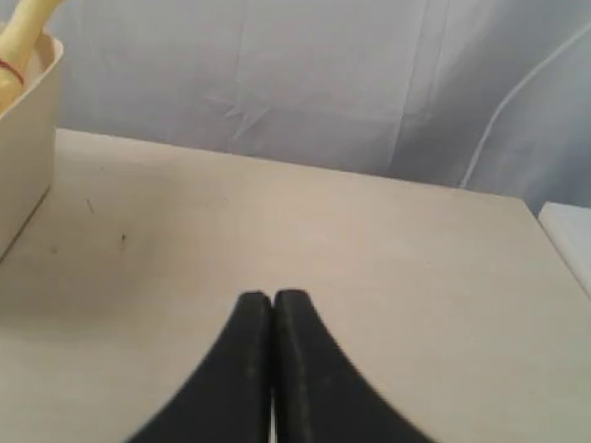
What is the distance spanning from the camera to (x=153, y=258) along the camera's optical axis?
513 mm

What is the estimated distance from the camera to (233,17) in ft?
2.262

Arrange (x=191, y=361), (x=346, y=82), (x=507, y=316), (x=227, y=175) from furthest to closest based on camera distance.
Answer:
(x=346, y=82)
(x=227, y=175)
(x=507, y=316)
(x=191, y=361)

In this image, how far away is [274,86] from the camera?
734 mm

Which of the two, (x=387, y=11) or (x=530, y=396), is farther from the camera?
(x=387, y=11)

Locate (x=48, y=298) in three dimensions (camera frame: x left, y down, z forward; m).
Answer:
(0.186, 0.058, 0.455)

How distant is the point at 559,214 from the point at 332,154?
275mm

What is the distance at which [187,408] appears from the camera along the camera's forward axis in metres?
0.078

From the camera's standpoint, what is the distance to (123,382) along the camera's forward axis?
0.409 m

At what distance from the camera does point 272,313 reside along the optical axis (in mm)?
107

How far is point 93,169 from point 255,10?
262mm

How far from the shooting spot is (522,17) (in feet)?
2.209

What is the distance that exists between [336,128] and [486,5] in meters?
0.223

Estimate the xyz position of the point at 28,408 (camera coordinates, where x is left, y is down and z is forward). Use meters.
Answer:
(0.166, 0.115, 0.381)

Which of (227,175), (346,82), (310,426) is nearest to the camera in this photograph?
(310,426)

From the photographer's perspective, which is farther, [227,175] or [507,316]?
[227,175]

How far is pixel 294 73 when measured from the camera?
0.723 metres

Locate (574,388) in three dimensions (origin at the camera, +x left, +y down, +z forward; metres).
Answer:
(-0.214, 0.128, 0.488)

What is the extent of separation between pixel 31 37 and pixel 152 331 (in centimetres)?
27.3

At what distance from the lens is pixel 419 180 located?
80.1cm

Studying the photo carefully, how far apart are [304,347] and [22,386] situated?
35.7 centimetres

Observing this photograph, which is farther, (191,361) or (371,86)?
(371,86)

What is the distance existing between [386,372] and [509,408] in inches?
3.58
